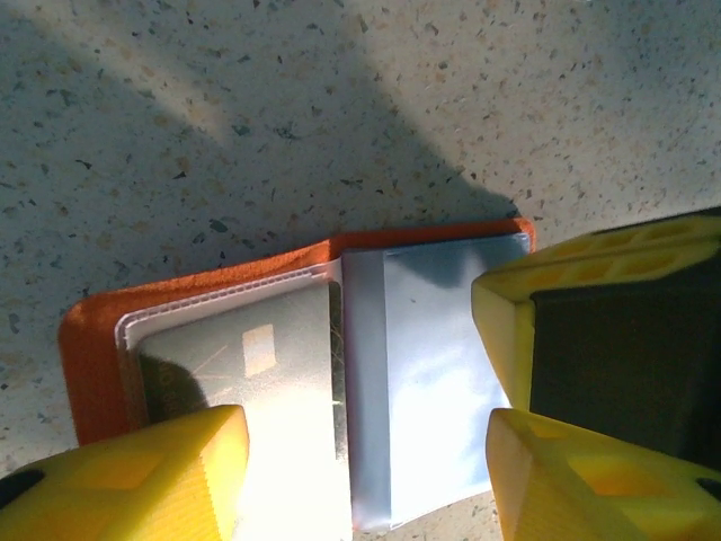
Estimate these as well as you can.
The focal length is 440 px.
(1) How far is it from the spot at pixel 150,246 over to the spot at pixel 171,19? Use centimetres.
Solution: 5.6 centimetres
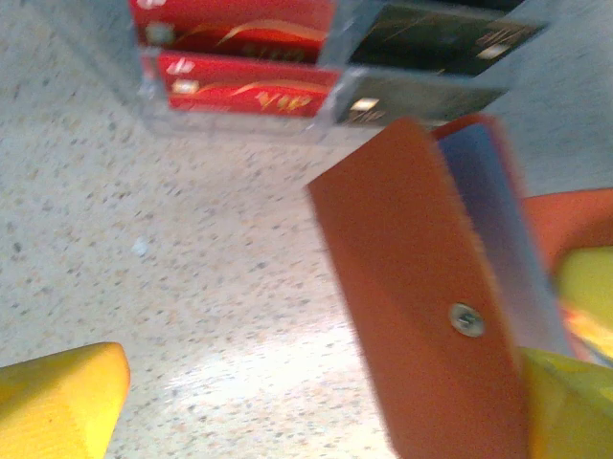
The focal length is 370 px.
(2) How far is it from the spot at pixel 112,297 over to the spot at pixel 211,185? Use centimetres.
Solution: 8.9 centimetres
